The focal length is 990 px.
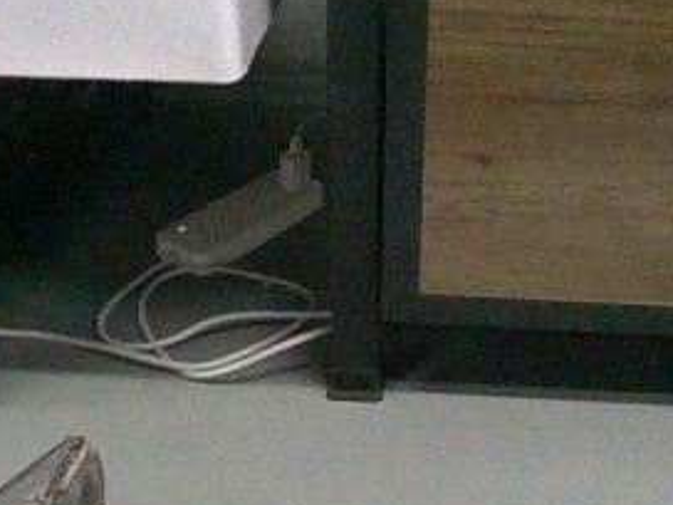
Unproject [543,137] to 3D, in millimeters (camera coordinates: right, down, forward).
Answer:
(168, -93, 793)

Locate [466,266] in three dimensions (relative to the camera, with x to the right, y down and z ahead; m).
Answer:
(0.114, 0.012, 0.857)

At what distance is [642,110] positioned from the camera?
0.77 metres

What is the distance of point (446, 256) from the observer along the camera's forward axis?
0.85 metres

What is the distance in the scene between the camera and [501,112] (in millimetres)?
784

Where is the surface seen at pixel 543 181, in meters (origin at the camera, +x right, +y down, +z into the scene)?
(0.172, -0.058, 0.812)

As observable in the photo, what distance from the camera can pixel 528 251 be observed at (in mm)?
844

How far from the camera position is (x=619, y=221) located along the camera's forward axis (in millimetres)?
820

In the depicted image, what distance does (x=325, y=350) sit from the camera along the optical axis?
3.039ft

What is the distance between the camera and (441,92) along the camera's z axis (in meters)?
0.78

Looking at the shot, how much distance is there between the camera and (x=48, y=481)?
9.0cm

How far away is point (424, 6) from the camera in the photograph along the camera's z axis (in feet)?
2.43
